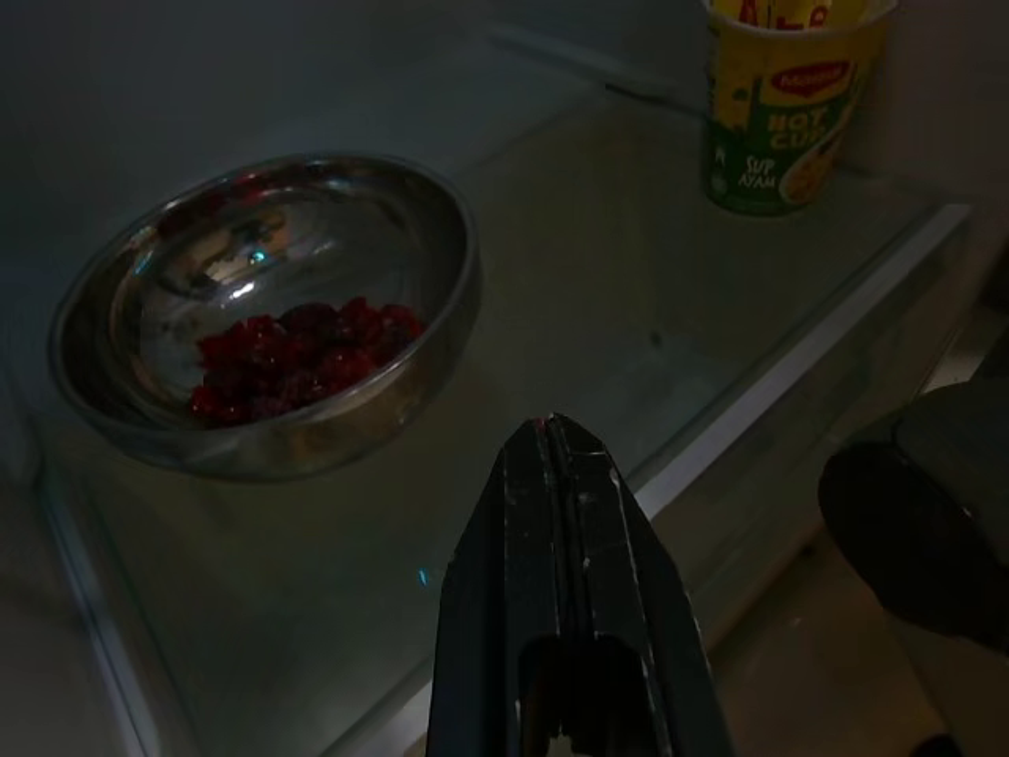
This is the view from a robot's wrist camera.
**To put the steel bowl at <286, 232> at the yellow noodle cup, which way in the frame must it move? Answer with up or down.**
up

**Going by the photo, to move the steel bowl at <286, 232> to where the yellow noodle cup is, would you go right or left?**
right

**Hey, quick question: would the steel bowl at <286, 232> be narrow enough for the gripper if the fingers open to 9 in? True or false?**
true

**In terms of the image's left and right, which way does the yellow noodle cup go to reach the fruit at <271, 366>?**
left

